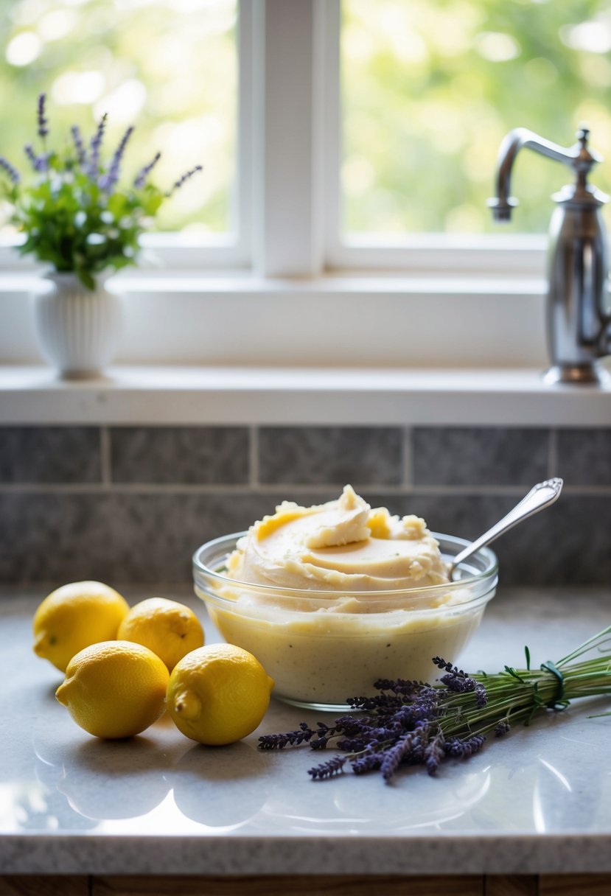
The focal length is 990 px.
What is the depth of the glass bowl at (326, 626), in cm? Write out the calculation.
Endpoints: (191, 572), (495, 589)
True size ≈ 29.6 cm
Size in pixels = sqrt((495 - 191)^2 + (589 - 572)^2) = 304 px
Distance = focal length * true size / size in pixels = 990 * 29.6 / 304 = 96.4 cm
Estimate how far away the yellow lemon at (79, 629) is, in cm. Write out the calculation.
Endpoints: (34, 653), (122, 596)
True size ≈ 11.3 cm
Size in pixels = sqrt((122 - 34)^2 + (653 - 596)^2) = 105 px
Distance = focal length * true size / size in pixels = 990 * 11.3 / 105 = 106.5 cm
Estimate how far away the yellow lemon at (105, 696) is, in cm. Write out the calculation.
Endpoints: (56, 690), (166, 689)
True size ≈ 10.0 cm
Size in pixels = sqrt((166 - 56)^2 + (690 - 689)^2) = 110 px
Distance = focal length * true size / size in pixels = 990 * 10.0 / 110 = 90.0 cm
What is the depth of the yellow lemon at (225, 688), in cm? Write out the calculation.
Endpoints: (165, 694), (270, 694)
True size ≈ 9.3 cm
Size in pixels = 270 - 165 = 105 px
Distance = focal length * true size / size in pixels = 990 * 9.3 / 105 = 87.7 cm
